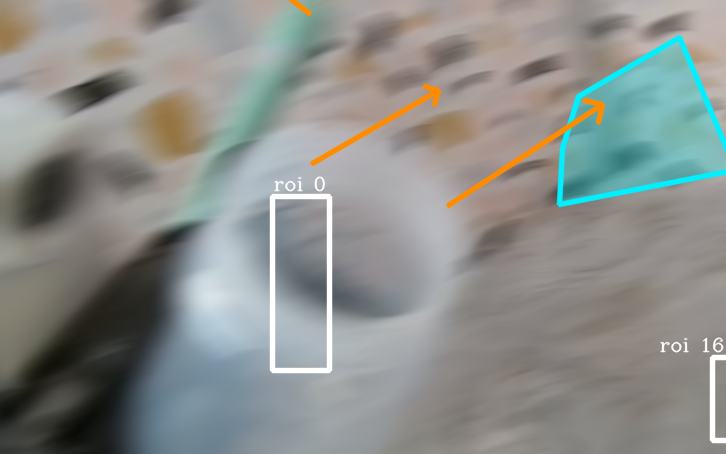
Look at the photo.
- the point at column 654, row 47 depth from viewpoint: 69 centimeters
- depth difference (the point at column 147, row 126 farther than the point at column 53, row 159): 52 centimeters
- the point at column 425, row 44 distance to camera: 74 centimeters
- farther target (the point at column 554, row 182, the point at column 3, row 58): The point at column 554, row 182
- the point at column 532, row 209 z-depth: 86 centimeters
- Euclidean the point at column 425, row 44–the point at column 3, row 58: 42 centimeters
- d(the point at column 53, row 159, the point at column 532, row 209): 77 centimeters
